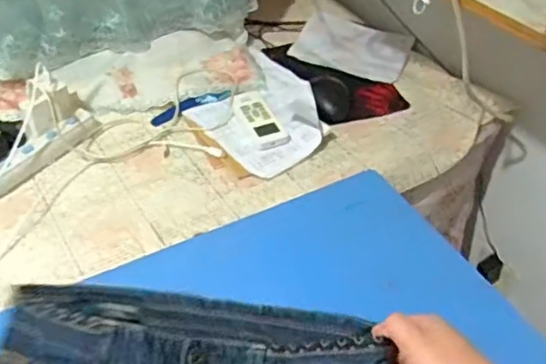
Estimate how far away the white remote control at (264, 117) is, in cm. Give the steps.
Edges: (239, 93), (277, 146)
True span across the view ≈ 10.6 cm
Span in the image = √((277 - 239)² + (146 - 93)²) = 65 px
Focal length ≈ 620 px
Distance from the camera = focal length × true span / span in the image = 620 × 10.6 / 65 = 101.1 cm
